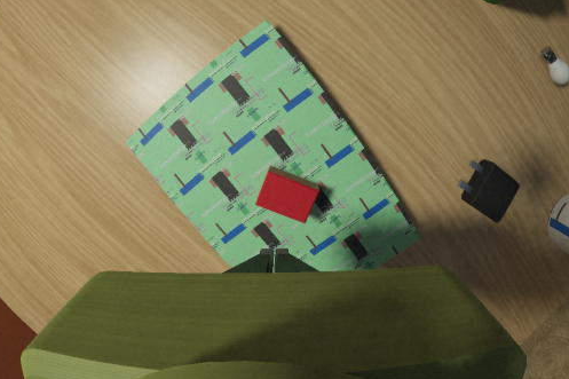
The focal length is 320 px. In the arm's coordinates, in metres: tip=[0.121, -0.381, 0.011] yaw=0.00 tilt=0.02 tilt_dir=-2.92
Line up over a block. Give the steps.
Block: pixel (287, 195)
Going straight down, the gripper lands at: (281, 201)
Error right in the picture ≈ 0.005 m
Error up in the picture ≈ 0.005 m
Picture right, in the arm's axes = (cos(yaw), sin(yaw)) = (cos(0.00), sin(0.00)) = (1.000, 0.000)
Picture up, in the arm's axes = (-sin(yaw), cos(yaw)) = (0.000, 1.000)
Move = error right · picture right + error up · picture up = 0.005 · (1.000, 0.000) + 0.005 · (0.000, 1.000) = (0.005, 0.005) m
New position = tip + move = (0.121, -0.381) + (0.005, 0.005) = (0.126, -0.376) m
Distance to move = √(0.005² + 0.005²) = 0.007 m
Lined up to begin with (within 0.02 m)? 0.007 < 0.02, so yes
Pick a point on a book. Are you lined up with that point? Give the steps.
Book: pixel (258, 133)
Going straight down, the gripper lands at: (281, 201)
Error right in the picture ≈ -0.018 m
Error up in the picture ≈ 0.051 m
Picture right, in the arm's axes = (cos(yaw), sin(yaw)) = (cos(0.00), sin(0.00)) = (1.000, 0.000)
Picture up, in the arm's axes = (-sin(yaw), cos(yaw)) = (0.000, 1.000)
Move = error right · picture right + error up · picture up = -0.018 · (1.000, 0.000) + 0.051 · (0.000, 1.000) = (-0.018, 0.051) m
New position = tip + move = (0.121, -0.381) + (-0.018, 0.051) = (0.103, -0.330) m
Distance to move = √((-0.018)² + 0.051²) = 0.054 m
Lined up (within 0.02 m)? 0.054 ≥ 0.02, so no
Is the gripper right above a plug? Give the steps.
Plug: pixel (489, 189)
Going straight down, the gripper lands at: (281, 201)
Error right in the picture ≈ 0.189 m
Error up in the picture ≈ 0.006 m
Picture right, in the arm's axes = (cos(yaw), sin(yaw)) = (cos(0.00), sin(0.00)) = (1.000, 0.000)
Picture up, in the arm's axes = (-sin(yaw), cos(yaw)) = (0.000, 1.000)
Move = error right · picture right + error up · picture up = 0.189 · (1.000, 0.000) + 0.006 · (0.000, 1.000) = (0.189, 0.006) m
New position = tip + move = (0.121, -0.381) + (0.189, 0.006) = (0.310, -0.375) m
Distance to move = √(0.189² + 0.006²) = 0.189 m
Lined up (within 0.02 m)? 0.189 ≥ 0.02, so no
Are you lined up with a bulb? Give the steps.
Bulb: pixel (556, 66)
Going straight down, the gripper lands at: (281, 201)
Error right in the picture ≈ 0.274 m
Error up in the picture ≈ 0.135 m
Picture right, in the arm's axes = (cos(yaw), sin(yaw)) = (cos(0.00), sin(0.00)) = (1.000, 0.000)
Picture up, in the arm's axes = (-sin(yaw), cos(yaw)) = (0.000, 1.000)
Move = error right · picture right + error up · picture up = 0.274 · (1.000, 0.000) + 0.135 · (0.000, 1.000) = (0.274, 0.135) m
New position = tip + move = (0.121, -0.381) + (0.274, 0.135) = (0.395, -0.246) m
Distance to move = √(0.274² + 0.135²) = 0.305 m
Lined up (within 0.02 m)? 0.305 ≥ 0.02, so no
